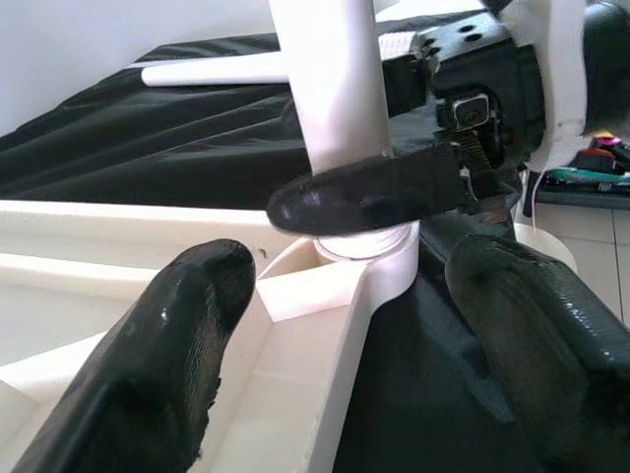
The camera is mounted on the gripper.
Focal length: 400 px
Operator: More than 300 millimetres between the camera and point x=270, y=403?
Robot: no
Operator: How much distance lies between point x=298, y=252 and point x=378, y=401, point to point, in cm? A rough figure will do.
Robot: about 8 centimetres
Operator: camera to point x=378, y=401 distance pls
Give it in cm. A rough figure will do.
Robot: about 18 centimetres
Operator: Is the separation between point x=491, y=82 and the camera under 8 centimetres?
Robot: no
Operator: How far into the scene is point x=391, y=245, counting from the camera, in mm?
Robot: about 187 millimetres
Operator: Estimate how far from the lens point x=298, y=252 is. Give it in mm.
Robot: about 207 millimetres
